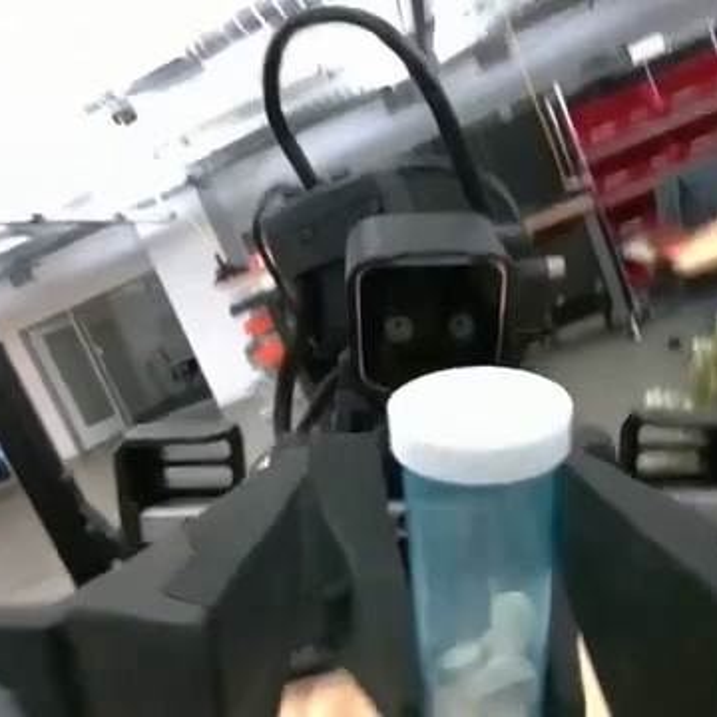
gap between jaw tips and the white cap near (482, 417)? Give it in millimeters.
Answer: 22
